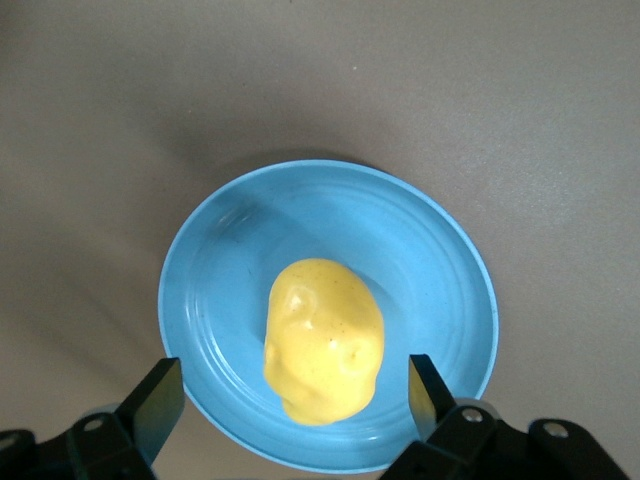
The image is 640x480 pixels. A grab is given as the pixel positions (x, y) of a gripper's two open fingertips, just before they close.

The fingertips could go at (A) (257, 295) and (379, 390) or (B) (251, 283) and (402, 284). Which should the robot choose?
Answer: A

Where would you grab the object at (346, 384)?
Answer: [[257, 329], [404, 341]]

